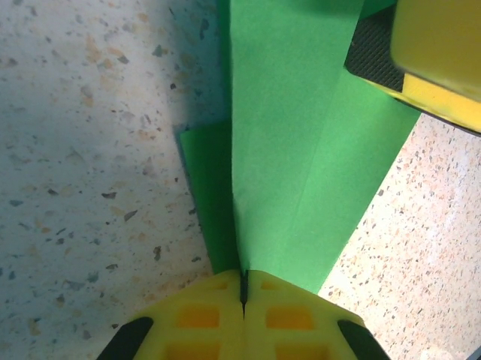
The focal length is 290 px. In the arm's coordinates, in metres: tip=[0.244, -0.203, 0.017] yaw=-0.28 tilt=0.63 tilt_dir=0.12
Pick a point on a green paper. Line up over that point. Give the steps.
Green paper: pixel (206, 145)
Going straight down, the gripper lands at: (232, 275)
Gap right in the picture ≈ -0.009 m
Gap up in the picture ≈ 0.044 m
Picture right, in the arm's axes = (cos(yaw), sin(yaw)) = (cos(-0.28), sin(-0.28)) = (0.961, -0.276)
Picture up, in the arm's axes = (-sin(yaw), cos(yaw)) = (0.276, 0.961)
Move = gap right × picture right + gap up × picture up = -0.009 × (0.961, -0.276) + 0.044 × (0.276, 0.961) = (0.003, 0.045) m
New position = tip + move = (0.244, -0.203) + (0.003, 0.045) = (0.247, -0.158) m
Distance to move = √(0.003² + 0.045²) = 0.045 m
Lined up to begin with (within 0.02 m)? 0.045 ≥ 0.02, so no
